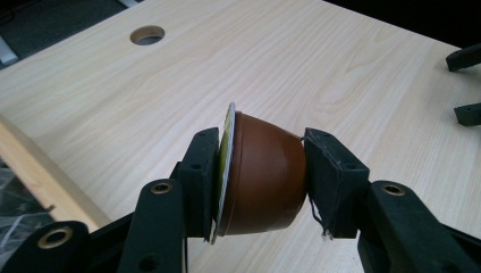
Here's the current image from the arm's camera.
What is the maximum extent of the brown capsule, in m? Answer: Maybe 0.042 metres.
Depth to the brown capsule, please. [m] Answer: About 0.087 metres from the camera.
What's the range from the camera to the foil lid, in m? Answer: 0.087 metres, roughly.
